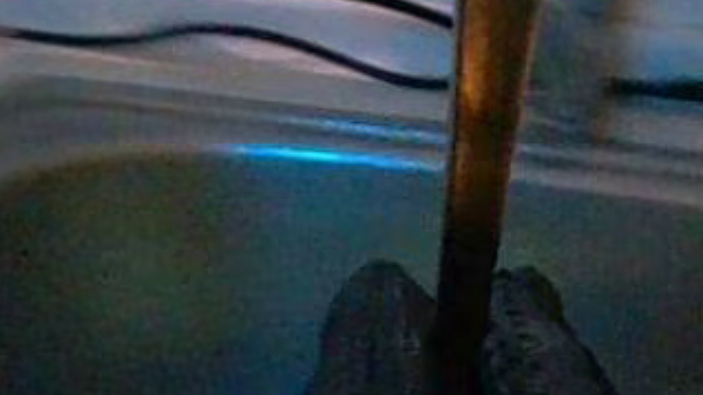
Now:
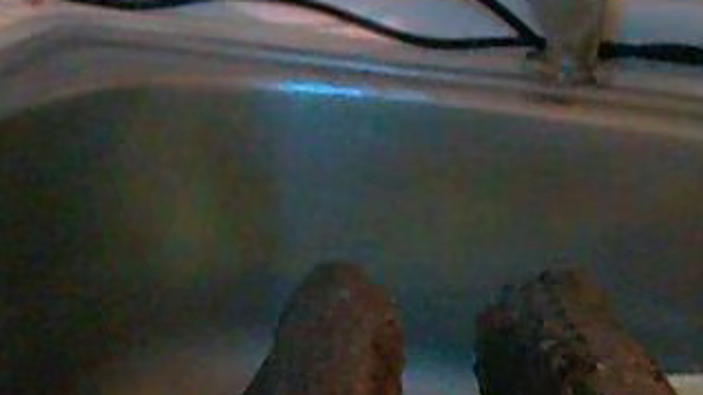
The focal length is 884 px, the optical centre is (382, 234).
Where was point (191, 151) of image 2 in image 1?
[153, 220]
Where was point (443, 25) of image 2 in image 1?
[429, 62]
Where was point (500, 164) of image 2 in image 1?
hidden
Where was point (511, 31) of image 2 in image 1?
hidden
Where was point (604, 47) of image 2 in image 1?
[609, 84]
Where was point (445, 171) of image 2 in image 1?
[430, 237]
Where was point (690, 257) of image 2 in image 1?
out of view
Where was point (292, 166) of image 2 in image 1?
[264, 232]
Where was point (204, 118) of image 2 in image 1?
[166, 185]
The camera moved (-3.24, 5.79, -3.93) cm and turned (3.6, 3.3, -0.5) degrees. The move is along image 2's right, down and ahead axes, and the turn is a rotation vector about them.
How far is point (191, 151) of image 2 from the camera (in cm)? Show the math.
In image 1: (153, 220)
Lens distortion: small
With the camera's turn undone = (153, 220) rotated by (-3.6, -3.3, 0.5) degrees = (97, 274)
Disparity in y = 274 - 151 = 123 px
Pixels from centre = 274 - 234 = 40 px
Depth = (focal length · move down - pixels from centre · move ahead) / disparity = (884 · 5.79 - 40 · (-3.93)) / 123 = (5118.36 - (-157.2)) / 123 = 5275.56 / 123 = 42.9 cm
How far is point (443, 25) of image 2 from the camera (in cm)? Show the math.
In image 1: (429, 62)
Lens distortion: small
With the camera's turn undone = (429, 62) rotated by (-3.6, -3.3, 0.5) degrees = (379, 119)
Disparity in y = 119 - 25 = 94 px
Pixels from centre = 119 - 234 = -115 px
Depth = (focal length · move down - pixels from centre · move ahead) / disparity = (884 · 5.79 - (-115) · (-3.93)) / 94 = (5118.36 - 451.95) / 94 = 4666.41 / 94 = 49.6 cm
